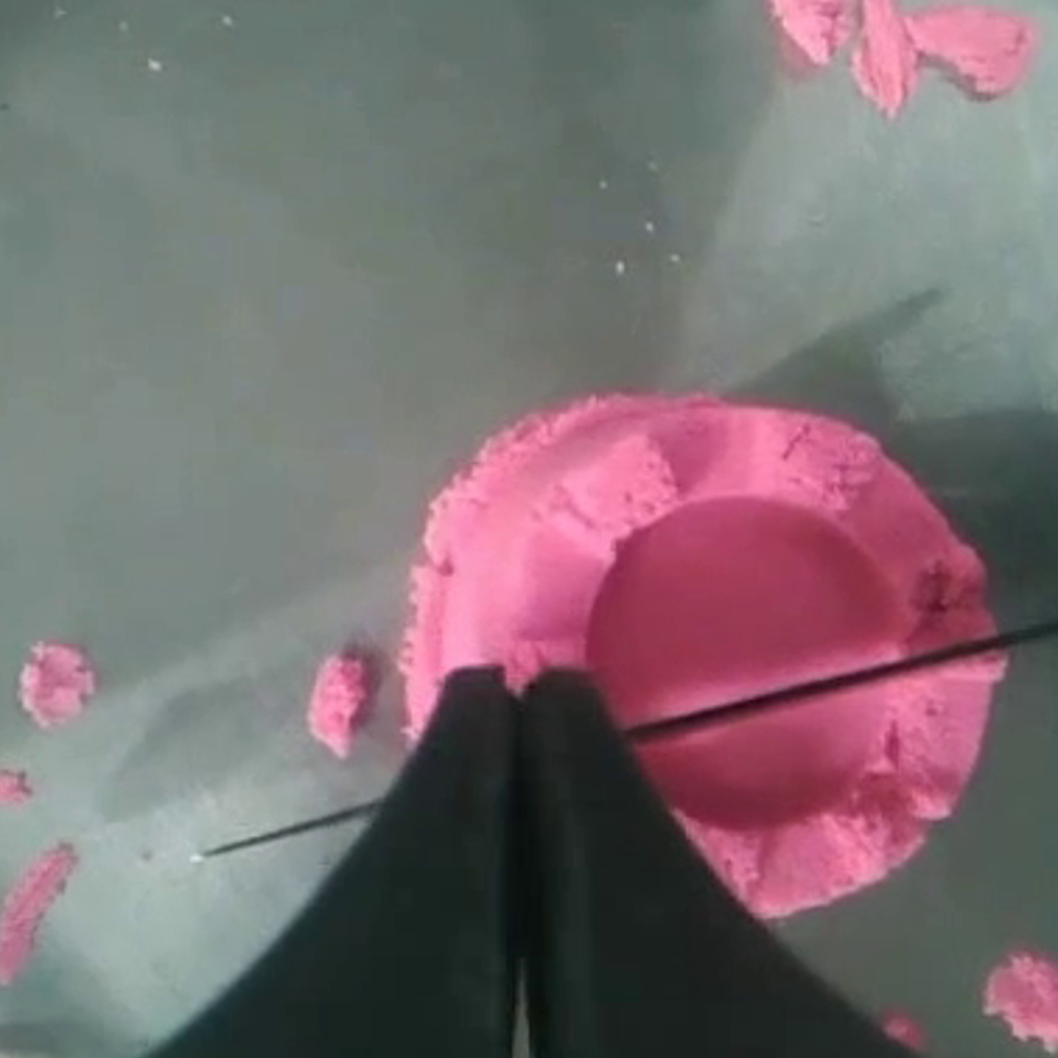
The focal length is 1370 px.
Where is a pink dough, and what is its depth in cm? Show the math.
Pixel: (1031, 995)
Endpoints: (1023, 1040), (1054, 963)
Size in pixels = √((1054 − 1023)² + (1040 − 963)²) = 83 px
Actual size ≈ 1.1 cm
Distance from the camera = focal length × actual size ÷ size in pixels = 1370 × 1.1 ÷ 83 = 18.2 cm
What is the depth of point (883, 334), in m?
0.214
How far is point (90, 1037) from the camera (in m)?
0.176
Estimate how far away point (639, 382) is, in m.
0.204
